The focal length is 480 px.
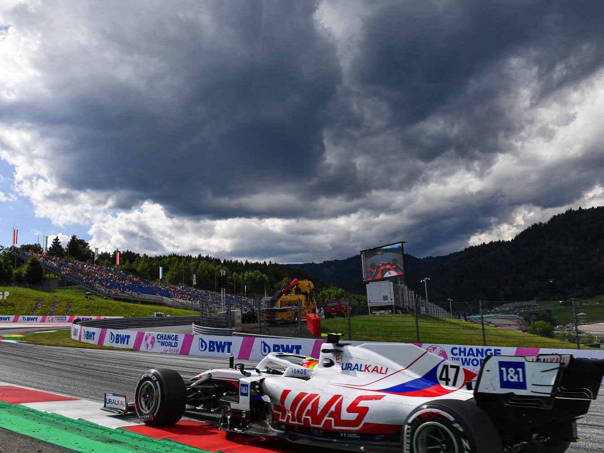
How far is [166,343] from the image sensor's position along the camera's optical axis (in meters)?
22.6

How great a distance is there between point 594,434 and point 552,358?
324cm

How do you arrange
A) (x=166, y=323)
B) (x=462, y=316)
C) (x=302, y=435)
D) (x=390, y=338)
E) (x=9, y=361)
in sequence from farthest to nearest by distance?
(x=166, y=323)
(x=390, y=338)
(x=462, y=316)
(x=9, y=361)
(x=302, y=435)

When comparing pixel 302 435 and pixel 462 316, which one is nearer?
pixel 302 435

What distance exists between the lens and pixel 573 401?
167 inches

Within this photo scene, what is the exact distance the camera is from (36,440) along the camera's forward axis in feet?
17.6

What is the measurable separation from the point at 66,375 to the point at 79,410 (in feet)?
16.8

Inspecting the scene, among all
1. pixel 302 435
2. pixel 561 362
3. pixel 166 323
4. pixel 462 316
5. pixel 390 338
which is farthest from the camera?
pixel 166 323

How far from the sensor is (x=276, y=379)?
594 centimetres

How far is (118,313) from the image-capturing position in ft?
215

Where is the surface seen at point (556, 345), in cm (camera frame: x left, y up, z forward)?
(-921, -437, 1829)

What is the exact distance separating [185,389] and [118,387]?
4173 millimetres

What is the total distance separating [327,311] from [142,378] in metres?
36.6

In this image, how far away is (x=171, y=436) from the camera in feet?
19.5

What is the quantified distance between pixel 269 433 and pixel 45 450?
2.44 m

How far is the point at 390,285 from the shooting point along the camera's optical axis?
39.8m

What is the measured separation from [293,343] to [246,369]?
11.8 meters

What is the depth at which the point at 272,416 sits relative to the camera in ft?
18.9

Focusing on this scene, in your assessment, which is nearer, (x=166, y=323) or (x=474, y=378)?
(x=474, y=378)

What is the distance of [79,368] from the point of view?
13.5m

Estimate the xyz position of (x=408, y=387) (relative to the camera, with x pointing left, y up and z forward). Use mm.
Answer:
(-1100, -1695, 5142)

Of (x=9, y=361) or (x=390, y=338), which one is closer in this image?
(x=9, y=361)

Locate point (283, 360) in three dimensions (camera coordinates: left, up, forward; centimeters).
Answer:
(26, -183, 659)
